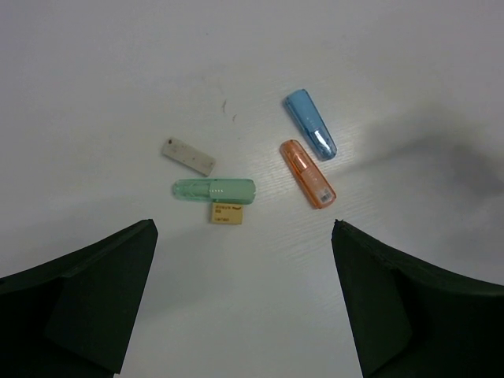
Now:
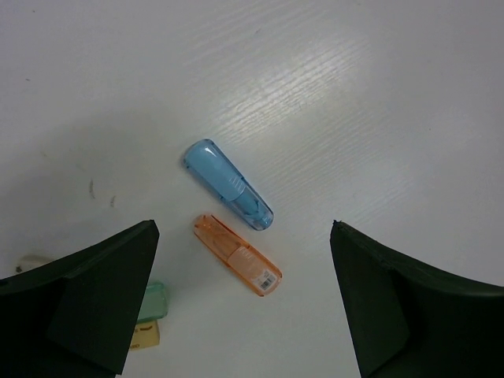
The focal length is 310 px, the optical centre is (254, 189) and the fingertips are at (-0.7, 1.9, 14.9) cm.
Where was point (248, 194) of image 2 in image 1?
[322, 131]
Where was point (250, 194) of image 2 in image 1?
[324, 131]
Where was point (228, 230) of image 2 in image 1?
[305, 153]
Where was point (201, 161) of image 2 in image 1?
[297, 102]
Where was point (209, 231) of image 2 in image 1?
[292, 151]
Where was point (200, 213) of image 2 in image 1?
[289, 138]
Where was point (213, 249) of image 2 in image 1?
[293, 163]
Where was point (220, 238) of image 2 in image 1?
[299, 157]
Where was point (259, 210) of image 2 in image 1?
[328, 144]
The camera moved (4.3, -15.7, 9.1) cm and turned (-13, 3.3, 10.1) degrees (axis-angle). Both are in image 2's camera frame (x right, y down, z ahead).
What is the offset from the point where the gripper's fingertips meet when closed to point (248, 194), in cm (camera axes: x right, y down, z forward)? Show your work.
In image 1: (322, 131)
Lens distortion: small
With the camera's turn undone = (322, 131) rotated by (13, -3.3, -10.1) degrees = (290, 44)
Shift in y = 44 - 194 = -150 px
Pixels from centre = 44 - 189 = -145 px
Depth = (focal length · move down - pixels from centre · move ahead) / shift = (310 · (-15.7) - (-145) · 9.1) / (-150) = (-4867 - (-1319.5)) / (-150) = -3547.5 / (-150) = 23.6 cm
Right of the camera = (x - centre x) · depth / focal length = (248 - 254) · 23.6 / 310 = -0.5 cm
Down from the camera = (y - centre y) · depth / focal length = (194 - 189) · 23.6 / 310 = 0.4 cm
Offset = (right, down, depth) - fingertips = (-0.5, 0.4, 23.6) - (-0.7, 1.9, 14.9) = (0.2, -1.5, 8.7) cm
If I closed now, would that point be between the fingertips? no
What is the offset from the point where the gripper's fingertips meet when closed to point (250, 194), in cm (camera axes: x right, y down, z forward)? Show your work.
In image 1: (324, 131)
Lens distortion: small
With the camera's turn undone = (324, 131) rotated by (13, -3.3, -10.1) degrees = (292, 44)
Shift in y = 44 - 194 = -150 px
Pixels from centre = 44 - 189 = -145 px
Depth = (focal length · move down - pixels from centre · move ahead) / shift = (310 · (-15.7) - (-145) · 9.1) / (-150) = (-4867 - (-1319.5)) / (-150) = -3547.5 / (-150) = 23.6 cm
Right of the camera = (x - centre x) · depth / focal length = (250 - 254) · 23.6 / 310 = -0.3 cm
Down from the camera = (y - centre y) · depth / focal length = (194 - 189) · 23.6 / 310 = 0.4 cm
Offset = (right, down, depth) - fingertips = (-0.3, 0.4, 23.6) - (-0.7, 1.9, 14.9) = (0.4, -1.5, 8.7) cm
If I closed now, would that point be between the fingertips? no
